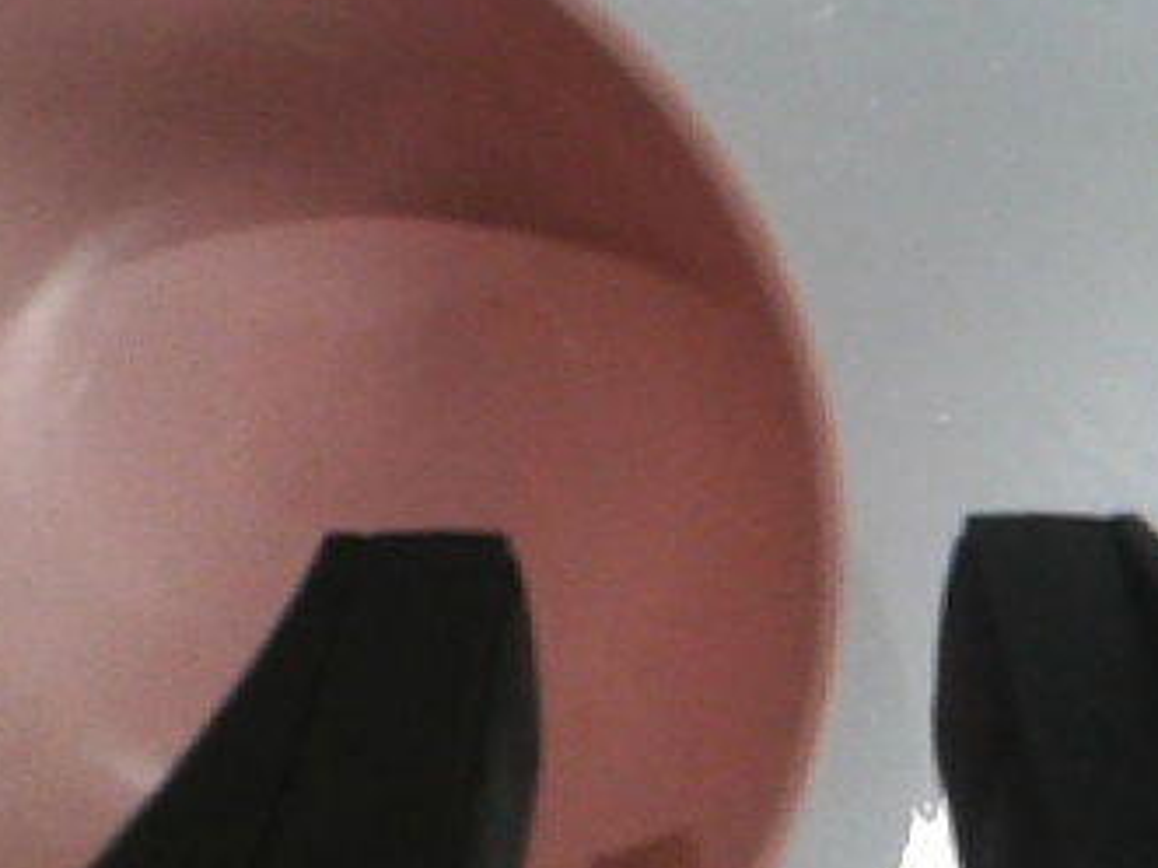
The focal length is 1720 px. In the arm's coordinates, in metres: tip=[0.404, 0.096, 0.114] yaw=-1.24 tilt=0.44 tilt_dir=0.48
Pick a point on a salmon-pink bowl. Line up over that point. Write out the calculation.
Salmon-pink bowl: pixel (110, 208)
Going straight down, the gripper lands at: (784, 503)
Offset right in the image ≈ -0.075 m
Offset up in the image ≈ 0.037 m
Image right, in the arm's axes = (cos(yaw), sin(yaw)) = (cos(-1.24), sin(-1.24)) = (0.325, -0.946)
Image up, in the arm's axes = (-sin(yaw), cos(yaw)) = (0.946, 0.325)
Move = offset right × image right + offset up × image up = -0.075 × (0.325, -0.946) + 0.037 × (0.946, 0.325) = (0.011, 0.083) m
New position = tip + move = (0.404, 0.096) + (0.011, 0.083) = (0.415, 0.179) m
Distance to move = √(0.011² + 0.083²) = 0.084 m
Lined up already (within 0.02 m)? 0.084 ≥ 0.02, so no
